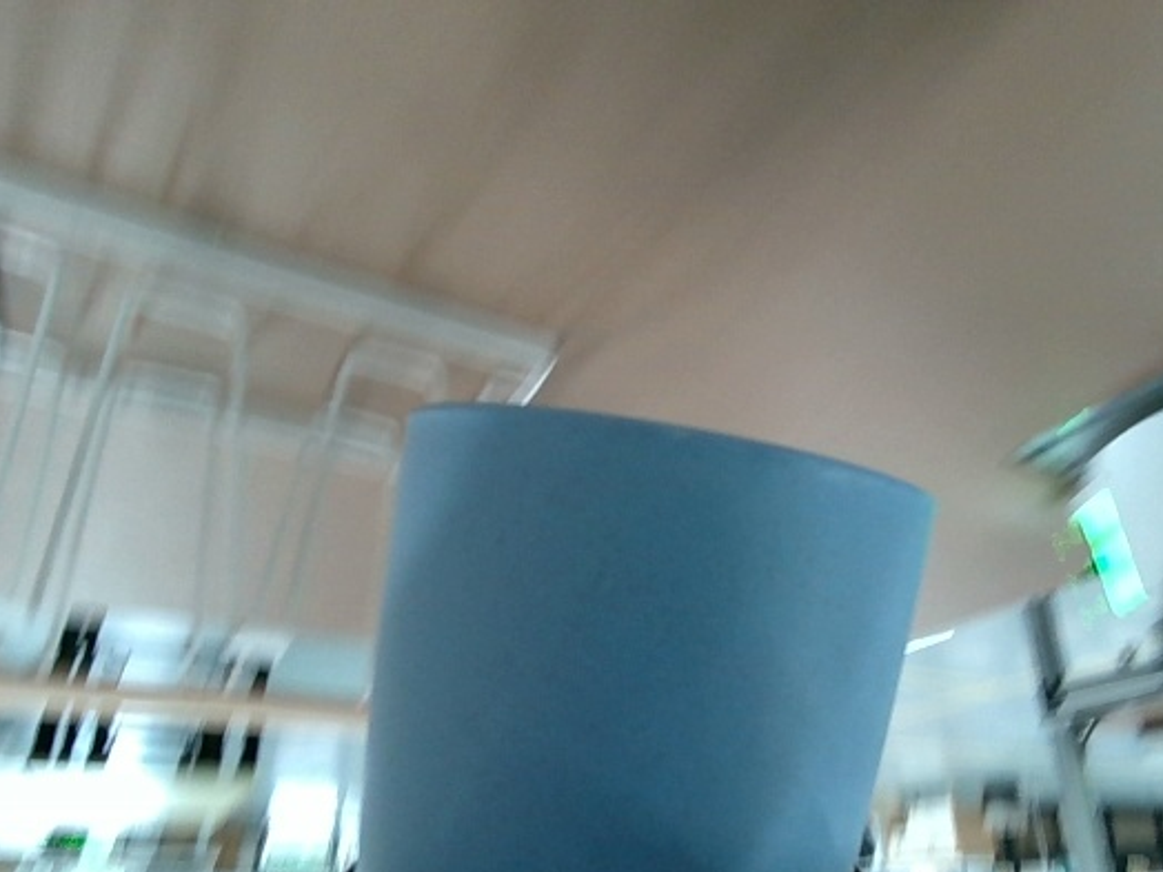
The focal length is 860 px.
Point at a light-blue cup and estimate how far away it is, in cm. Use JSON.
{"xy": [635, 731], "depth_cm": 9.8}
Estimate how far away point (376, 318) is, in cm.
38.3
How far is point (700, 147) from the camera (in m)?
0.303
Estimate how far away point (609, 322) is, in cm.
39.3
